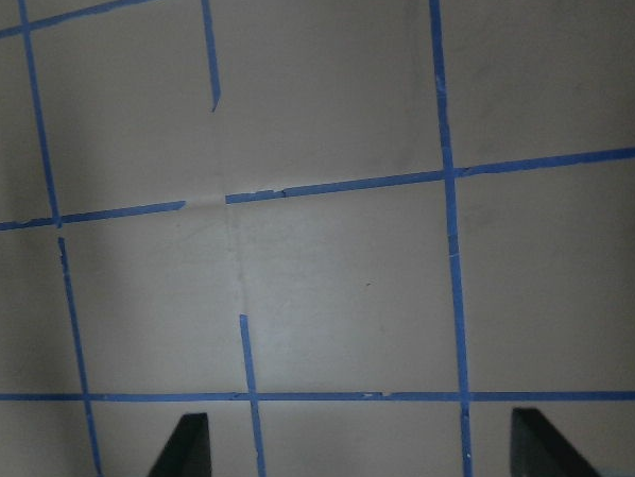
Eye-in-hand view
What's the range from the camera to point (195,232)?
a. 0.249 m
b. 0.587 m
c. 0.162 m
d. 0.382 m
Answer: b
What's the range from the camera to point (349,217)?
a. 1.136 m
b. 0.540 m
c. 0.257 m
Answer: b
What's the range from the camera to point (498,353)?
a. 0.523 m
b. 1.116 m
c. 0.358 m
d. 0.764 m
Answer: a
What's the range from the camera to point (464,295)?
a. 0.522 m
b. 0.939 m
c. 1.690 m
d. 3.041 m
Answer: a
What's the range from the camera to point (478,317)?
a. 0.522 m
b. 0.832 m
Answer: a
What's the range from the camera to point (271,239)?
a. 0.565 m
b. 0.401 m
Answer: a
